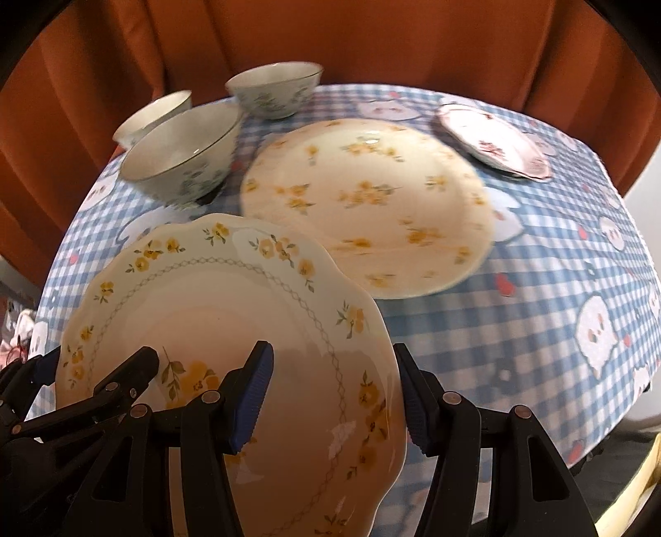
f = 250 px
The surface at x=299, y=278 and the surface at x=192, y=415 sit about 8.5 centimeters from each other.
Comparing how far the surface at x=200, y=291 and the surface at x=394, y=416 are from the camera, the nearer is the surface at x=394, y=416.
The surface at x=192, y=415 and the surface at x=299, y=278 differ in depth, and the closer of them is the surface at x=192, y=415.
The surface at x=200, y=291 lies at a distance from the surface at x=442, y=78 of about 54.1 centimeters.
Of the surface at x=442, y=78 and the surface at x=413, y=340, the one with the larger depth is the surface at x=442, y=78.
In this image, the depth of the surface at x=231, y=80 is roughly 24.9 centimeters.
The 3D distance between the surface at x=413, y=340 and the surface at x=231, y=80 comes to 38.3 centimeters.
